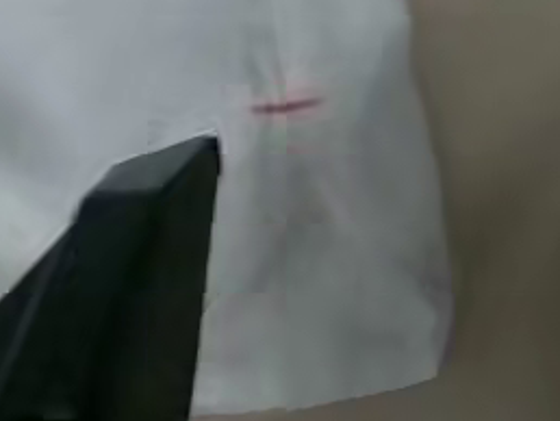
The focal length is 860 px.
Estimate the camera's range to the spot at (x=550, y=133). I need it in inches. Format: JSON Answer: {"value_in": 4.6}
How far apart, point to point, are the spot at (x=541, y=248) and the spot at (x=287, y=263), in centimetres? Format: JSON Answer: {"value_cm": 3.6}
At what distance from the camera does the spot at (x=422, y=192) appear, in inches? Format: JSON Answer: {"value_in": 4.8}
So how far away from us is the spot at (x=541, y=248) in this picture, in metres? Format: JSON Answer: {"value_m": 0.115}
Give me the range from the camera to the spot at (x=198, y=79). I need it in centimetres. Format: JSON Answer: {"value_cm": 13.3}
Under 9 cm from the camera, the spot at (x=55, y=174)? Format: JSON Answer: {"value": false}
